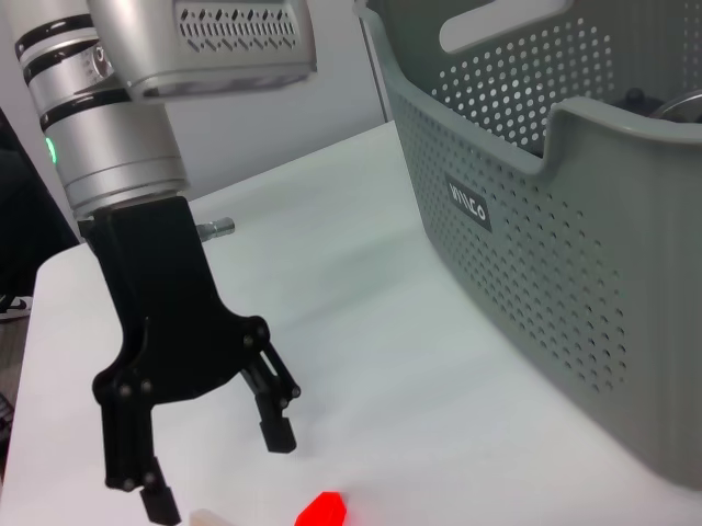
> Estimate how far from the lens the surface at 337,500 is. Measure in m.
0.345 meters
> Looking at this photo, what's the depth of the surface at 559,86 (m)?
0.556 meters
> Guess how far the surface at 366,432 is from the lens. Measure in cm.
39.4 centimeters
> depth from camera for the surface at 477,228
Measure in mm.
379 millimeters
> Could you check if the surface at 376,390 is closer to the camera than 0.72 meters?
yes
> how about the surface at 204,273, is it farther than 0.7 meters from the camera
no
